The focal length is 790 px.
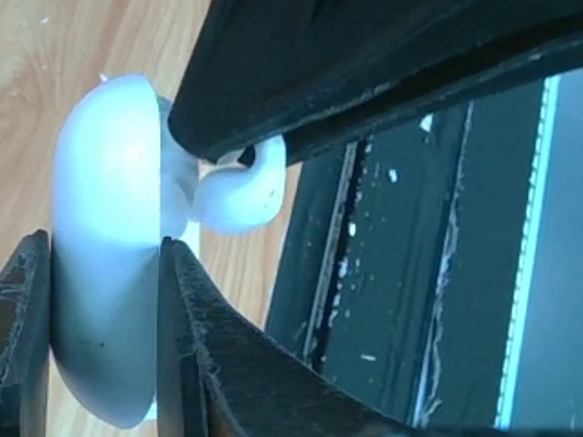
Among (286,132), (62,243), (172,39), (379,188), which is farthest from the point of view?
(379,188)

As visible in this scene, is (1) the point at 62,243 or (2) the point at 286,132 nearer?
(1) the point at 62,243

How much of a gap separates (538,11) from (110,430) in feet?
1.062

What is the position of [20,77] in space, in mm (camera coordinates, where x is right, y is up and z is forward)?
(-134, 70, 374)

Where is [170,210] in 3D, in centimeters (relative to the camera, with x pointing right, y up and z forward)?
(-2.3, 0.1, 14.7)

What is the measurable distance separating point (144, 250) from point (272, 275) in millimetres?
302

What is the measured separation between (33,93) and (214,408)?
1.091 feet

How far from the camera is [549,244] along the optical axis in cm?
53.5

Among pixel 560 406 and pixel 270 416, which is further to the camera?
pixel 560 406

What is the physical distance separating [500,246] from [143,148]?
15.95 inches

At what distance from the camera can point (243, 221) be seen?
0.514 feet

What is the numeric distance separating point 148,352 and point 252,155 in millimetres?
72

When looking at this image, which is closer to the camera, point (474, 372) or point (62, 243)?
point (62, 243)

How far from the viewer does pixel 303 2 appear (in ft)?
0.454

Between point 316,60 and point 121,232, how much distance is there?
44 mm

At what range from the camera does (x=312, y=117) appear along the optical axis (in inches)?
5.65

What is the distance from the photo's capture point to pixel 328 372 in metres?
0.450

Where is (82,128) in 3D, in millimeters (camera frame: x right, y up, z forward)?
(-37, 16, 137)

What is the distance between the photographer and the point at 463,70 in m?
0.137

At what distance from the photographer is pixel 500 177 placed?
0.520 metres

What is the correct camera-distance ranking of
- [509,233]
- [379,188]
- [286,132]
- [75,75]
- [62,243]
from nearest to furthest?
1. [62,243]
2. [286,132]
3. [75,75]
4. [379,188]
5. [509,233]

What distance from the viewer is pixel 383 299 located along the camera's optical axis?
0.471 m

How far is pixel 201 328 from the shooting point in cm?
10.1
